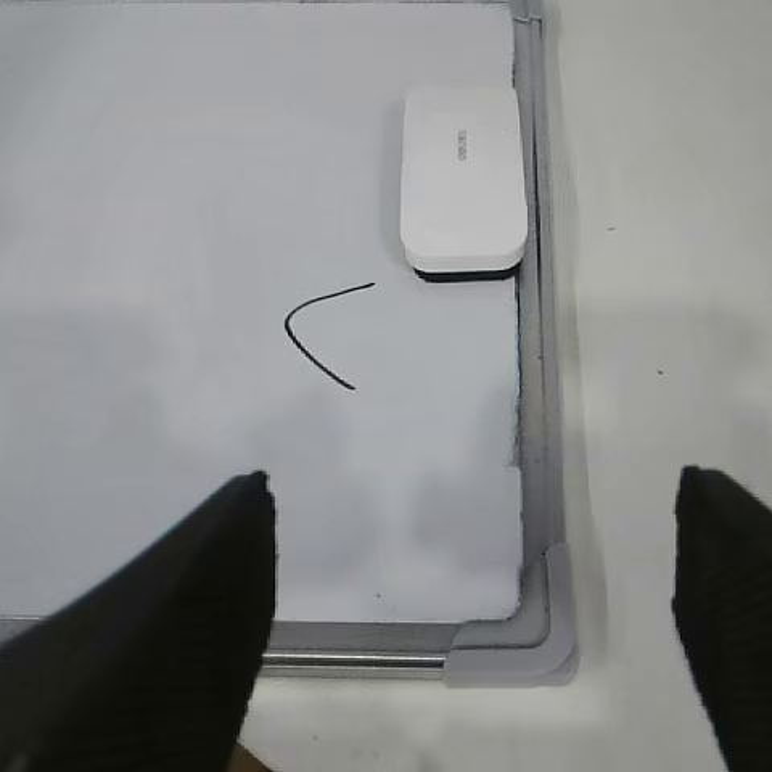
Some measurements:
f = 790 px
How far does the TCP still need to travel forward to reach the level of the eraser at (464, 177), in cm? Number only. 29.3
